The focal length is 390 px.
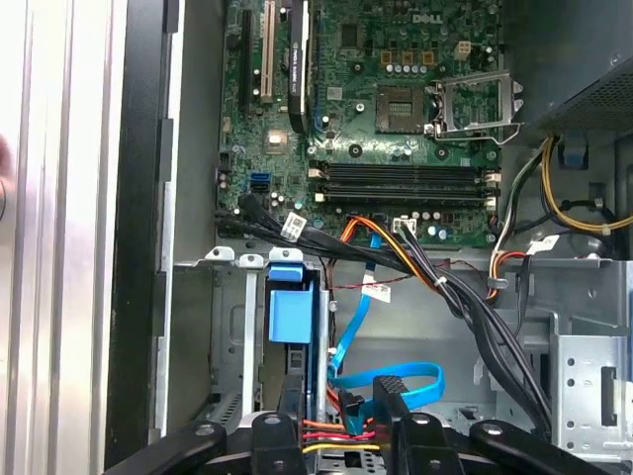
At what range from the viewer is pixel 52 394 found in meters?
0.363

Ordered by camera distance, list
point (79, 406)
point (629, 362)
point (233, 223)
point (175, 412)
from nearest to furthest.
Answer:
point (629, 362) → point (175, 412) → point (233, 223) → point (79, 406)

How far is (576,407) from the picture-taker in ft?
0.617

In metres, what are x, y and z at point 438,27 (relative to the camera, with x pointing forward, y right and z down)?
(0.345, 0.110, -0.190)

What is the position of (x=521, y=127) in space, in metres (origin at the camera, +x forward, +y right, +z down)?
(0.316, 0.168, -0.093)

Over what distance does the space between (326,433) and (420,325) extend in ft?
0.596

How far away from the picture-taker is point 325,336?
210 mm

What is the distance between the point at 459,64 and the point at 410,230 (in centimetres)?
16.0

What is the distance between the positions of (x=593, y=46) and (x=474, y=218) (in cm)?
14.6

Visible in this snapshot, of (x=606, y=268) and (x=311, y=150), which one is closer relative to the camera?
(x=606, y=268)

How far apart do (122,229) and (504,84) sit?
306mm

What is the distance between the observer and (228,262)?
0.204m

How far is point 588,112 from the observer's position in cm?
27.1

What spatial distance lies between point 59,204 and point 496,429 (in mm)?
403

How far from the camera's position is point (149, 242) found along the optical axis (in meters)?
0.187

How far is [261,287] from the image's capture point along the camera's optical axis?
20.8 centimetres

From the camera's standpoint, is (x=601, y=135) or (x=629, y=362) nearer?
(x=629, y=362)

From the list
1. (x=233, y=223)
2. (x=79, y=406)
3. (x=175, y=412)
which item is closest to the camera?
(x=175, y=412)

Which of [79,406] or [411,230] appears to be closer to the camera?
[411,230]

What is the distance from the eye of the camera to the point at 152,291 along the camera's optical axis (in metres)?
0.189

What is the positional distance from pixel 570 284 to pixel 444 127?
0.168m

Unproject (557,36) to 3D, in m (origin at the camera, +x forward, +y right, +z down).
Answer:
(0.269, 0.169, -0.143)

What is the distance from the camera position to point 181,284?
272 mm
